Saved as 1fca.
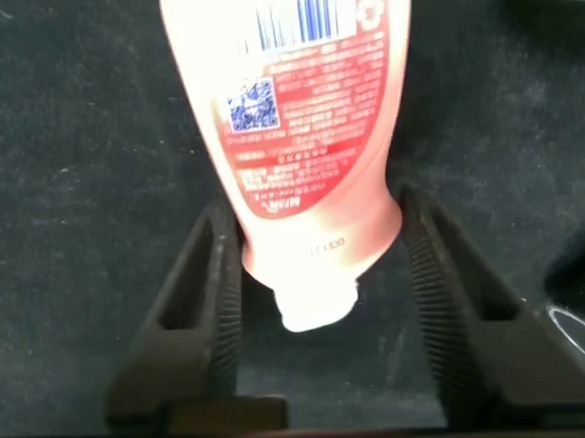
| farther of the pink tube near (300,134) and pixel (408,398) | pixel (408,398) |
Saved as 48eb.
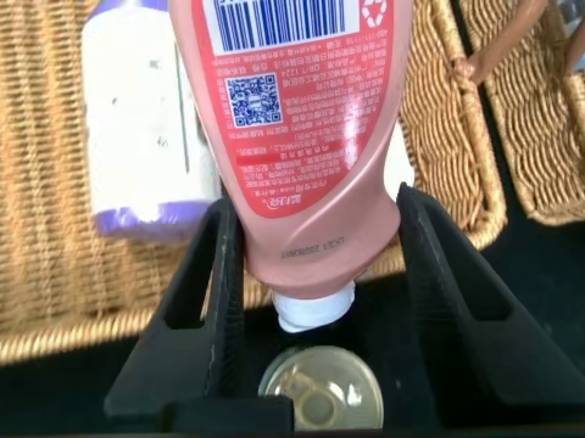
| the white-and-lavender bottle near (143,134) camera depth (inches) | 7.4 |
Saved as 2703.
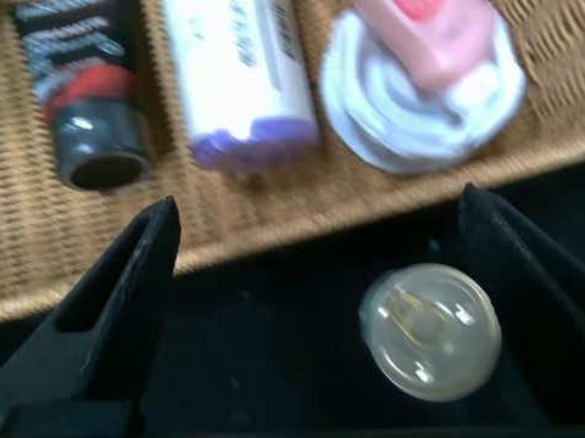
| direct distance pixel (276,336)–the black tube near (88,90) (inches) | 6.5 |
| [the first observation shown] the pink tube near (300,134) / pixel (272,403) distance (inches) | 2.0 |
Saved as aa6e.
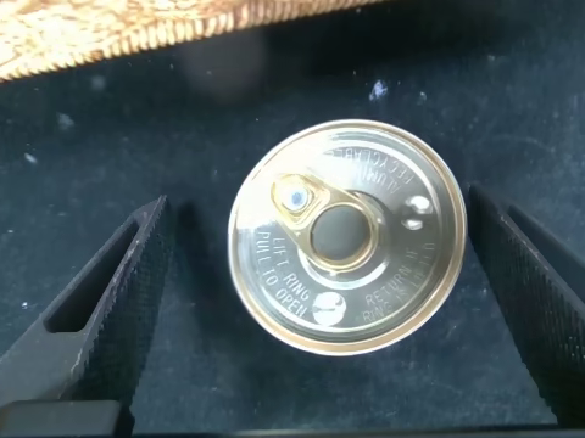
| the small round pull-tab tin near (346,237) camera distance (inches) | 4.0 |
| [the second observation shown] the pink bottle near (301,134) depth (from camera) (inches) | 3.3 |
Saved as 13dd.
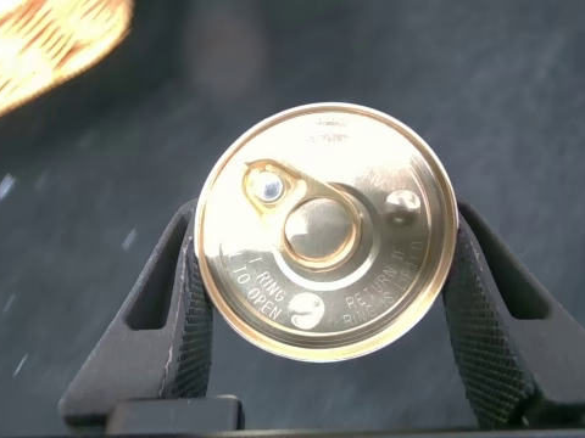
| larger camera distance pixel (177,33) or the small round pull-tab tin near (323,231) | pixel (177,33) |
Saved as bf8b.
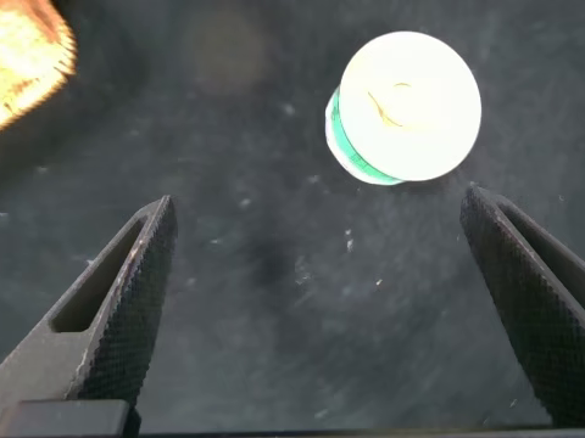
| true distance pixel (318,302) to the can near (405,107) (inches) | 4.0 |
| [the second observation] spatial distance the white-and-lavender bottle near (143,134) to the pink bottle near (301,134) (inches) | 5.1 |
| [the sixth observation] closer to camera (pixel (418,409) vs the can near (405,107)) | can near (405,107) |
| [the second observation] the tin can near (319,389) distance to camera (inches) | 8.1 |
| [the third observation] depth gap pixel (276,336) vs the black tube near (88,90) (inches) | 1.8 |
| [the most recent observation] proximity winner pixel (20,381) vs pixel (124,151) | pixel (20,381) |
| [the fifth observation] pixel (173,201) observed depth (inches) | 7.2 |
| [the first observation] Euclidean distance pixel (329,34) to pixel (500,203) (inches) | 4.0 |
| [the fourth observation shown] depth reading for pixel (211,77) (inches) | 5.0 |
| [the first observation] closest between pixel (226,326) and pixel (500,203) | pixel (226,326) |
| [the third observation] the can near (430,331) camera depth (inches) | 7.8 |
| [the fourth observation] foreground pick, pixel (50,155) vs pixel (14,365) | pixel (14,365) |
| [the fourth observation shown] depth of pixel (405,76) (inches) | 5.2 |
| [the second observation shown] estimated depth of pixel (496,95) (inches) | 11.6 |
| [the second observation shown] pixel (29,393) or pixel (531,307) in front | pixel (29,393) |
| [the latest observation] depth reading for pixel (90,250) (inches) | 7.1 |
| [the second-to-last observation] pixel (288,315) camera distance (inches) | 3.8 |
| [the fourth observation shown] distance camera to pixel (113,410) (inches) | 2.4 |
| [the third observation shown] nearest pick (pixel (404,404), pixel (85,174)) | pixel (85,174) |
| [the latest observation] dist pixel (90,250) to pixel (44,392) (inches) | 5.0 |
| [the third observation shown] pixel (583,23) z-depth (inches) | 7.6 |
